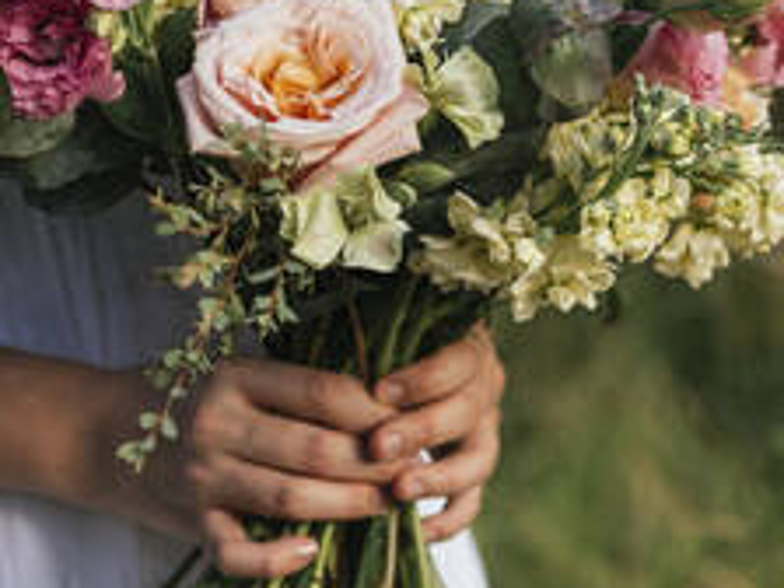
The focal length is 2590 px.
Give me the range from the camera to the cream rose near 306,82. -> 100.7 cm
